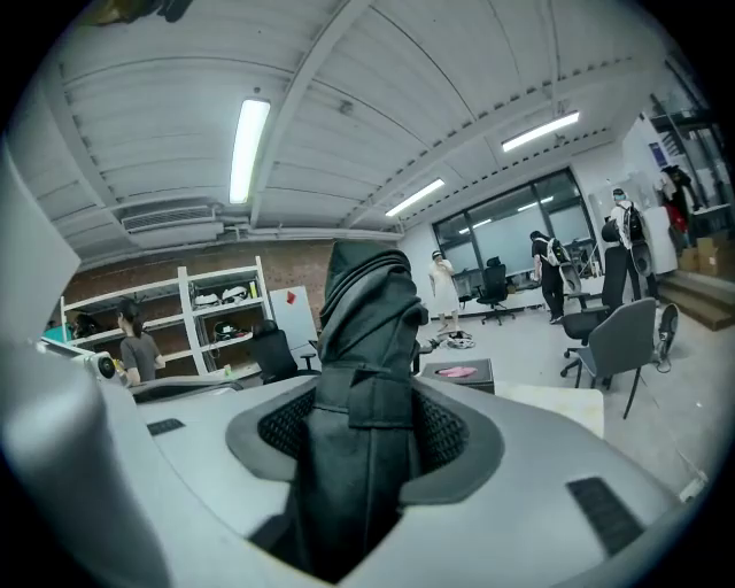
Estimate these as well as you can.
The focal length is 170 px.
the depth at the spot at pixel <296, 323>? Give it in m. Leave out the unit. 2.352
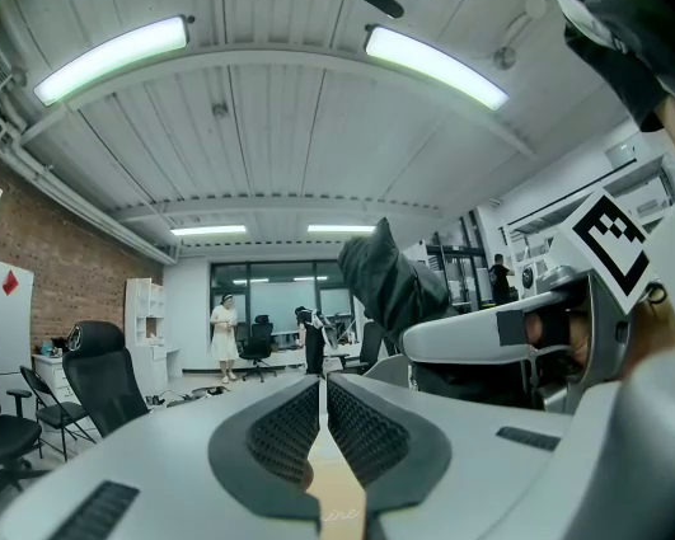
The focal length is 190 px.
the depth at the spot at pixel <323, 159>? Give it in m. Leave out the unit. 2.144
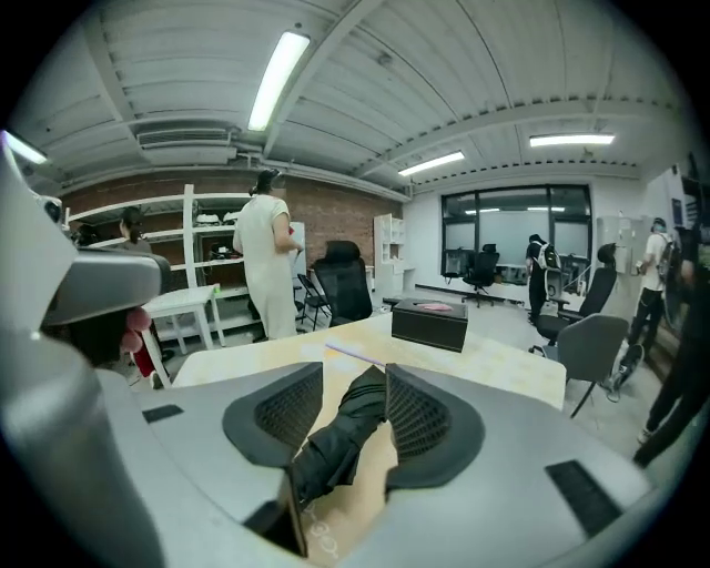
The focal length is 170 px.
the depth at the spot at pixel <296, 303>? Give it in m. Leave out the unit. 2.012
